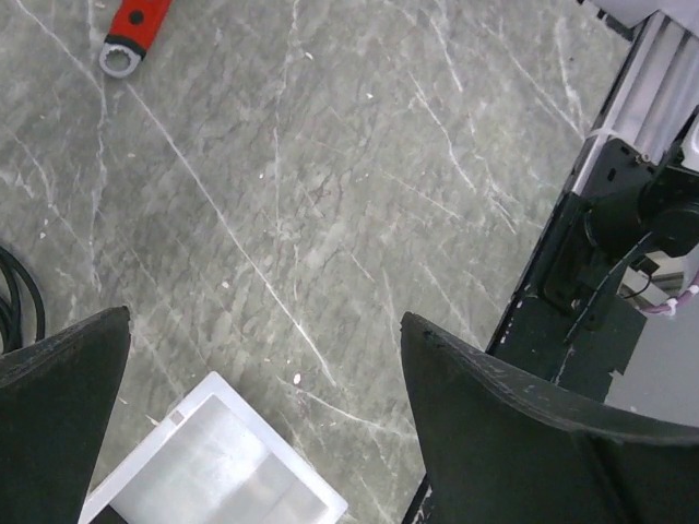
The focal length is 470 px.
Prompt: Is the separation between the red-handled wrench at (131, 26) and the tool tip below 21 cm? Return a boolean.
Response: false

